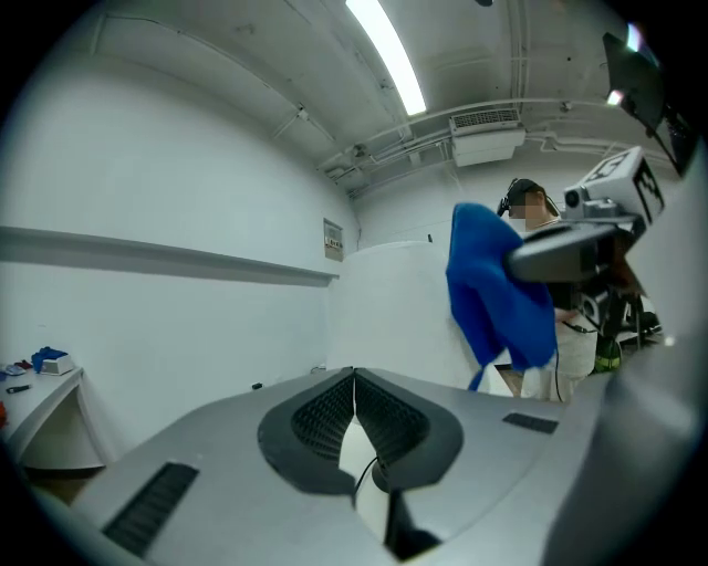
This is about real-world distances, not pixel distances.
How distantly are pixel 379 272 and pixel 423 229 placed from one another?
2571mm

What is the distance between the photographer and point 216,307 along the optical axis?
106.9 cm

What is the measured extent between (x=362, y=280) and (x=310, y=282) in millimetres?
1900

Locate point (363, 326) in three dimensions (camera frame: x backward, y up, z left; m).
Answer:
(-0.156, -0.040, -0.010)

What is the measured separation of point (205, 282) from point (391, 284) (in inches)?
56.54

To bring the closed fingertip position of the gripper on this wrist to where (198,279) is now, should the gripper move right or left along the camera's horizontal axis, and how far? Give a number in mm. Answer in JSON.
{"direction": "left", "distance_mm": 1149}

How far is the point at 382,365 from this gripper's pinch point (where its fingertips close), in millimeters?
34

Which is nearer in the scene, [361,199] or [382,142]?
[382,142]

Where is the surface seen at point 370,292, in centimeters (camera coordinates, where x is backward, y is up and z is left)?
(-16.1, -0.8, -1.6)

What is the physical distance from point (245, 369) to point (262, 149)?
216.5 centimetres

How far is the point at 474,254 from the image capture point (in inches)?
4.03

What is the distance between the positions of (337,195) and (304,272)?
4.966ft

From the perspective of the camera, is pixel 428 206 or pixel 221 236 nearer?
pixel 221 236

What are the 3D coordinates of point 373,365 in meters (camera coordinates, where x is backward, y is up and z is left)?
(-0.138, -0.071, -0.018)

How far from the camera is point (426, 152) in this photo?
2227mm

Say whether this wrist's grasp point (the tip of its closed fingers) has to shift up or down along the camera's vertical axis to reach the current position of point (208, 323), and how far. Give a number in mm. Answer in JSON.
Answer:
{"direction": "down", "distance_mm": 237}

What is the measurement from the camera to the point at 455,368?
0.395 ft

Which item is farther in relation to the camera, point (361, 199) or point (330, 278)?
point (361, 199)

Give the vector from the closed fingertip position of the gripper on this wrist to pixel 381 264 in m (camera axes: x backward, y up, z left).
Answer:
(-0.054, 0.073, -0.020)

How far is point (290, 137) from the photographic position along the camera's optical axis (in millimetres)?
1651

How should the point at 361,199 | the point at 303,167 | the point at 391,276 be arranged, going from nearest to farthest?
the point at 391,276, the point at 303,167, the point at 361,199

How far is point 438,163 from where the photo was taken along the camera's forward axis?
7.029ft

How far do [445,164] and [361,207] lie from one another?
5.298 feet

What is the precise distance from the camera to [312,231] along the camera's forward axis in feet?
6.366

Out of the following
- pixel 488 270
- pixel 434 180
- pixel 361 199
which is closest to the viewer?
pixel 488 270

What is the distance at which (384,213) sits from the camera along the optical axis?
2.670 metres

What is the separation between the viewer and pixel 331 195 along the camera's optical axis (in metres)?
2.387
